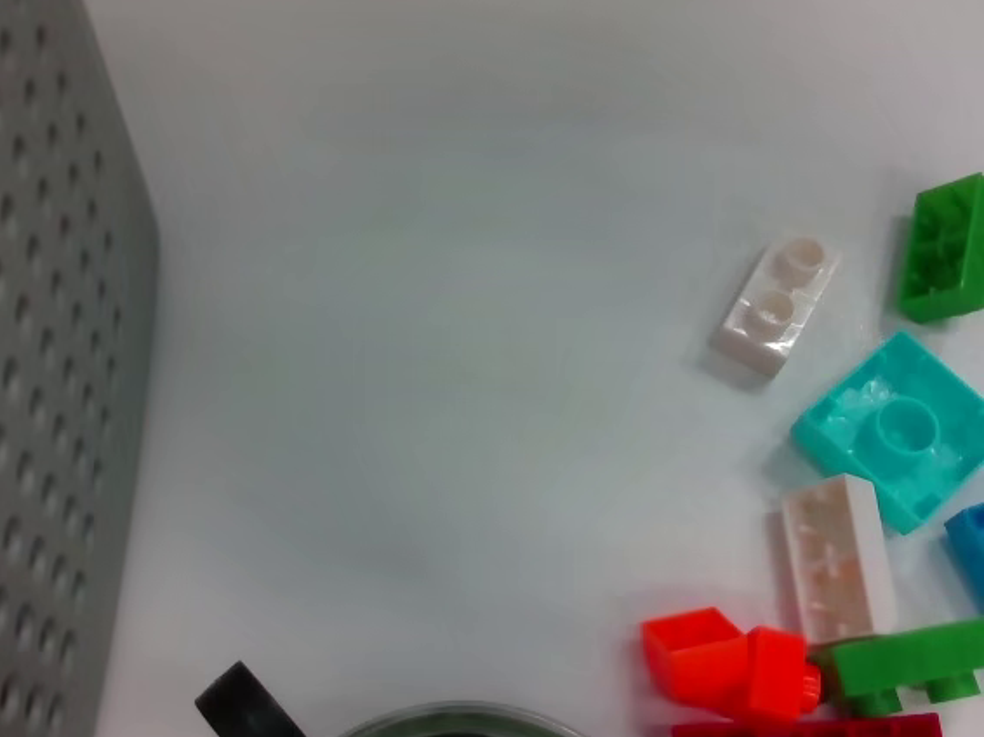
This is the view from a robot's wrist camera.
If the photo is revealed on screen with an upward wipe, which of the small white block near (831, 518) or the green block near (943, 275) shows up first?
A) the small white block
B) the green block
A
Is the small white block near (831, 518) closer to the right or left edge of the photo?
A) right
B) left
A
